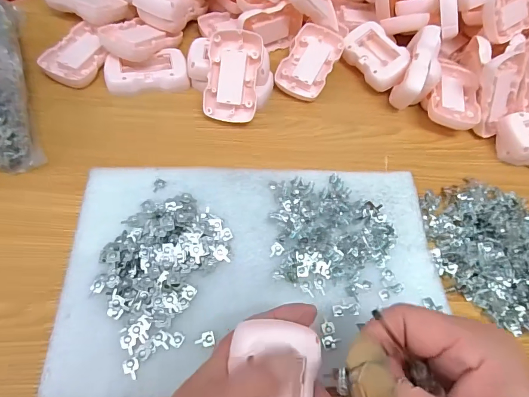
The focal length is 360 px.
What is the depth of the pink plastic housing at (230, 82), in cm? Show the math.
Edge pixels: (239, 30), (227, 122)
Actual size ≈ 9.6 cm
Apparent size = √((239 − 227)² + (122 − 30)²) = 93 px
Distance from the camera = focal length × actual size / apparent size = 360 × 9.6 / 93 = 37.2 cm
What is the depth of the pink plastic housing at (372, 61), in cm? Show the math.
Edge pixels: (350, 31), (399, 81)
Actual size ≈ 8.3 cm
Apparent size = √((399 − 350)² + (81 − 31)²) = 70 px
Distance from the camera = focal length × actual size / apparent size = 360 × 8.3 / 70 = 42.7 cm
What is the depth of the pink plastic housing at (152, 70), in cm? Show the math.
Edge pixels: (103, 76), (187, 68)
Actual size ≈ 8.9 cm
Apparent size = √((187 − 103)² + (76 − 68)²) = 84 px
Distance from the camera = focal length × actual size / apparent size = 360 × 8.9 / 84 = 38.1 cm
